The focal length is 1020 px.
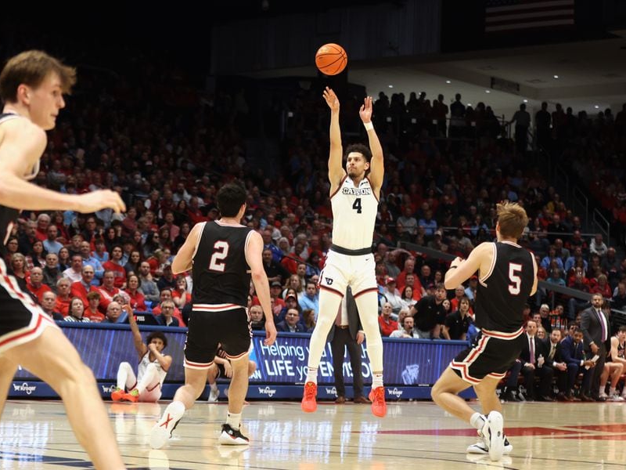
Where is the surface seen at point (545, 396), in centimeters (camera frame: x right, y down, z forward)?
(435, 303, 1912)

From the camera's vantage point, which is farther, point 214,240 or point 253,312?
point 253,312

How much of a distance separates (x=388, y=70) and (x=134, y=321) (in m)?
18.3

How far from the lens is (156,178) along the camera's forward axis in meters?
20.9

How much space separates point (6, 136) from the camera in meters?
4.28

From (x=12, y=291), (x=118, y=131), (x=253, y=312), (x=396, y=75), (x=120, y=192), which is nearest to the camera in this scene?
(x=12, y=291)

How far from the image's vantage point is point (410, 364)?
17.5 m

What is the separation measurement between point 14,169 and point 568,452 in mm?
5672

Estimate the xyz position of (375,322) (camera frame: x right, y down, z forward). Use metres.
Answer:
(0.61, 0.85, 9.97)

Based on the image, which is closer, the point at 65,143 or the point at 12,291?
the point at 12,291

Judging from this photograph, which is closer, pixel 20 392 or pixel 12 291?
pixel 12 291

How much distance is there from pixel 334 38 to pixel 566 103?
1065cm

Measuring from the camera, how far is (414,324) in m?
18.2

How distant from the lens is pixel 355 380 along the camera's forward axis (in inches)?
623

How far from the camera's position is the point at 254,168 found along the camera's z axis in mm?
27019

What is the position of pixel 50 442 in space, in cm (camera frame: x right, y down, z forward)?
(-201, 158, 776)

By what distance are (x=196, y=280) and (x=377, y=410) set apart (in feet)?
7.94

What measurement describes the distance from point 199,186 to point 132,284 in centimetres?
642

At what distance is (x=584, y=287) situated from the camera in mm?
24133

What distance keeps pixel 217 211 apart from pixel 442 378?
12166mm

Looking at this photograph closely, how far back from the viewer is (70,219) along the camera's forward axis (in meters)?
17.7

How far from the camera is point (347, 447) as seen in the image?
8182 millimetres

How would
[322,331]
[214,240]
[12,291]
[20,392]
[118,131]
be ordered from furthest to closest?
1. [118,131]
2. [20,392]
3. [322,331]
4. [214,240]
5. [12,291]
